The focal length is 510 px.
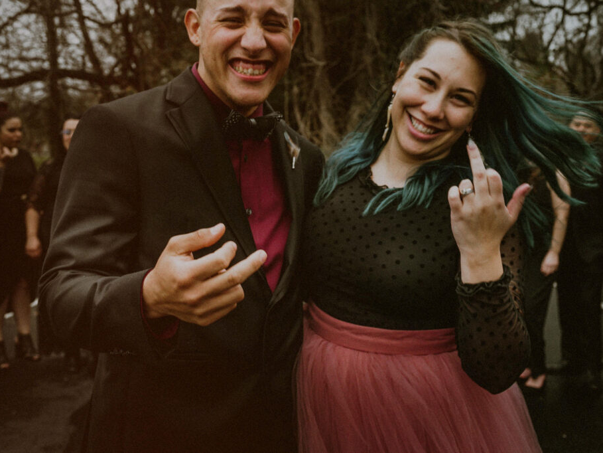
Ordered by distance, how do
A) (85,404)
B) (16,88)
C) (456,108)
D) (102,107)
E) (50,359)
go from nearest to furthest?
(102,107) → (456,108) → (85,404) → (50,359) → (16,88)

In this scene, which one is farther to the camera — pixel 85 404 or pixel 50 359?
pixel 50 359

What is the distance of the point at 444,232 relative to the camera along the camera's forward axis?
159 centimetres

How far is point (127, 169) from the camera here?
4.22 feet

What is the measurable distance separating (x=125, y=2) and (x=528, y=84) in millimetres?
4280

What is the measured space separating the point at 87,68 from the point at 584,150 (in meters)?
5.27

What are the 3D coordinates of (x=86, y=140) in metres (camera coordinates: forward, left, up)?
(1.28, 0.54, 0.22)

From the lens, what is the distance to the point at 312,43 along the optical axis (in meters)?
5.44

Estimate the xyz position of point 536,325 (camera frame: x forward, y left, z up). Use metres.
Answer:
(3.73, -1.75, -0.73)

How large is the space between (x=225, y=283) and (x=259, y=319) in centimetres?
54

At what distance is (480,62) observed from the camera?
5.35 ft

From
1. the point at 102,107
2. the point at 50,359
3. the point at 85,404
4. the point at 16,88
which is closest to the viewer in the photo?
the point at 102,107

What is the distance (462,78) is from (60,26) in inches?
184

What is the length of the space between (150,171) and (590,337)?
3.86 metres

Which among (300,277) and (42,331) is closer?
(300,277)

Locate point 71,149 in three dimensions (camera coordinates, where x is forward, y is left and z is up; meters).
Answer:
(1.29, 0.58, 0.19)

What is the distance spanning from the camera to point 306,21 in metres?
5.39

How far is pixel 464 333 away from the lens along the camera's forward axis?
4.61 ft

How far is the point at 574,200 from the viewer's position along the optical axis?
69.3 inches

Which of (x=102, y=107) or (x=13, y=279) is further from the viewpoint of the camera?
(x=13, y=279)

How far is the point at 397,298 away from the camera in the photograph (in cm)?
155

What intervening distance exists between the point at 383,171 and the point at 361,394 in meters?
0.78

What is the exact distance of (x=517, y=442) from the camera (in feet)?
4.88
